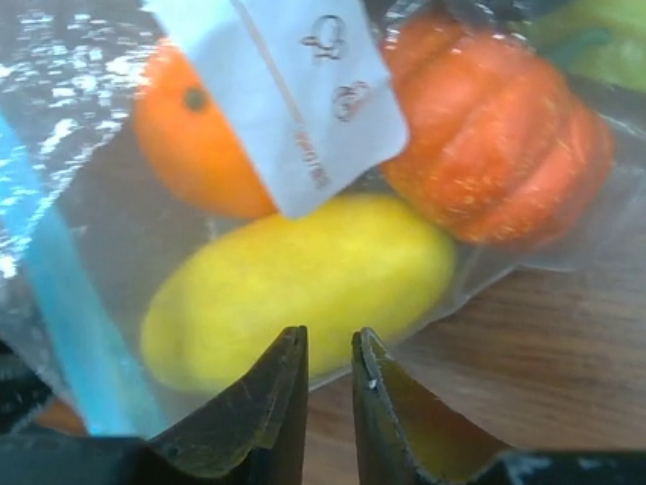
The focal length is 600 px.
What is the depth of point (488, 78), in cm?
15.2
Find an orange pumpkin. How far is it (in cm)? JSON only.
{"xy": [505, 160], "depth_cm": 15.7}
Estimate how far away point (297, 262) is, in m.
0.18
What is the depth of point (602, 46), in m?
0.17
